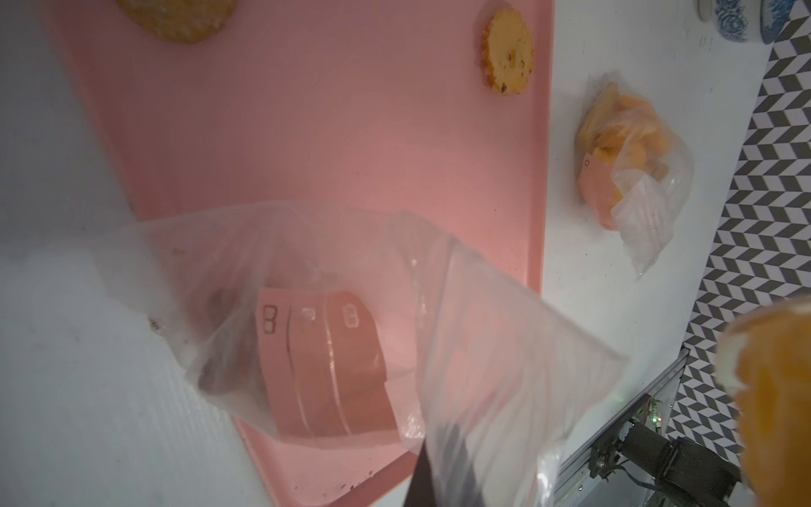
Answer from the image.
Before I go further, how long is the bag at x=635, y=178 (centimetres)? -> Around 11.1 centimetres, longest side.
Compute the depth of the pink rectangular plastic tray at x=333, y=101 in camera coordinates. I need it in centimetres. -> I'd estimate 13.5 centimetres.
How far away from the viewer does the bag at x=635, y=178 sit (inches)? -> Somewhere near 8.0 inches.
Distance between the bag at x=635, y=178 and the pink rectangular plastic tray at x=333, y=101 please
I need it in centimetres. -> Roughly 20.6 centimetres.
